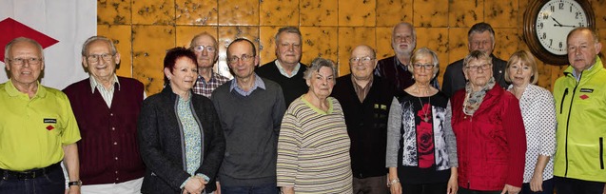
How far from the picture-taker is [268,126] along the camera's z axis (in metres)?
3.13

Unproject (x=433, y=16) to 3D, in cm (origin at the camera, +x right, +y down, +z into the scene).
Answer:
(126, -78, 502)

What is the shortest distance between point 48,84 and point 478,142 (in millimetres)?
3501

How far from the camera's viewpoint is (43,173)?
9.26ft

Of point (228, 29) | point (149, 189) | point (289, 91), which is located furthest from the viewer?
point (228, 29)

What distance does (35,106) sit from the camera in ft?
9.30

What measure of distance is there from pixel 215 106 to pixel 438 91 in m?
1.38

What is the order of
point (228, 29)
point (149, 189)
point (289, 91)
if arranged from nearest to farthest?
point (149, 189) < point (289, 91) < point (228, 29)

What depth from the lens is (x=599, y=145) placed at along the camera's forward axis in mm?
3398

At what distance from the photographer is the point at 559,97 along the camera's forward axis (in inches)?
142

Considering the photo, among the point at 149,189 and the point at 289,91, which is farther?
the point at 289,91

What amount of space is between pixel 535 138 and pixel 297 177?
152cm

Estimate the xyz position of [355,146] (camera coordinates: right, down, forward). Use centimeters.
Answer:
(33, 32, 330)

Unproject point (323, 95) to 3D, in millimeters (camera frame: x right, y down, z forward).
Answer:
(122, -8, 3033)

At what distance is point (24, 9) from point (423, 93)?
11.0 feet

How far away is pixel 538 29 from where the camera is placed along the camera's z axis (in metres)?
5.17

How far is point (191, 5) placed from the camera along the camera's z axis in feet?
15.1

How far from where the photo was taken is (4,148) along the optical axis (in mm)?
2735

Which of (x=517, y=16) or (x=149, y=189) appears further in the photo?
(x=517, y=16)

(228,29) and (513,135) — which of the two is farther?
(228,29)

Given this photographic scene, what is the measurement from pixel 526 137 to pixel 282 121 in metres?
1.53

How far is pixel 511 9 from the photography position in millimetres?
5175

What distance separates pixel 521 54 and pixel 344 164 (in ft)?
4.55
